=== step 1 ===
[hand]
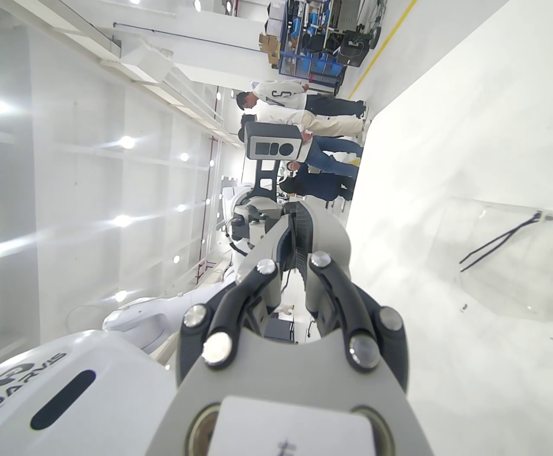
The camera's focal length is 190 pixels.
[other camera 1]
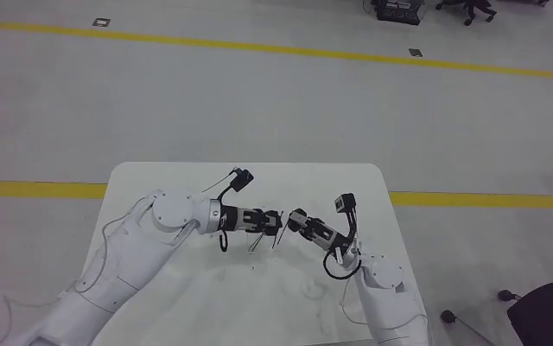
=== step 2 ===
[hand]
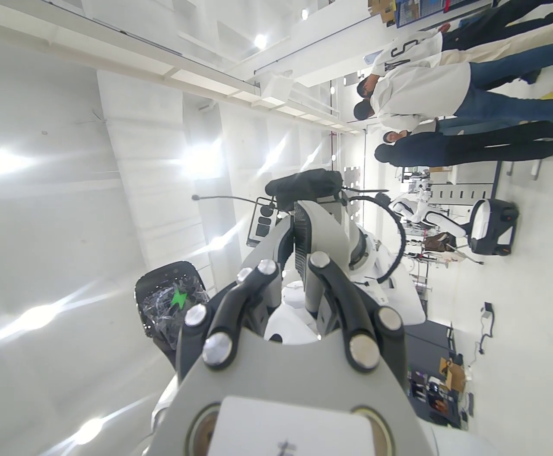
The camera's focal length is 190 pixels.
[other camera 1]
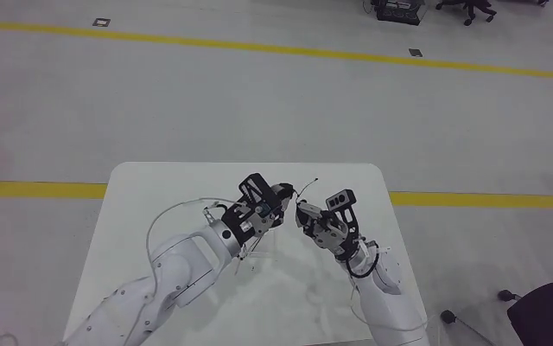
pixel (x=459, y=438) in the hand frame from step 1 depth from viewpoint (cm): 20
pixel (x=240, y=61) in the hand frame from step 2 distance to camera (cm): 524
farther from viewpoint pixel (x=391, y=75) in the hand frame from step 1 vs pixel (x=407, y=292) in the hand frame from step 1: pixel (x=391, y=75) in the hand frame from step 1
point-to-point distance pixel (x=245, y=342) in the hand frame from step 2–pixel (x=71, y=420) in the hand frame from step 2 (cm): 713
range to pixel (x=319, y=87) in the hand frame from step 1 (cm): 458
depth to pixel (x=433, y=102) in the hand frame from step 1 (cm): 35
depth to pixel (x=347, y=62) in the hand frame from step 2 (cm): 454
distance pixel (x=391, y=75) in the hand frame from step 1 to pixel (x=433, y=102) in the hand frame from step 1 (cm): 232
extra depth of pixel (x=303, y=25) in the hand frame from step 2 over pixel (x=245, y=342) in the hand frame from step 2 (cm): 464
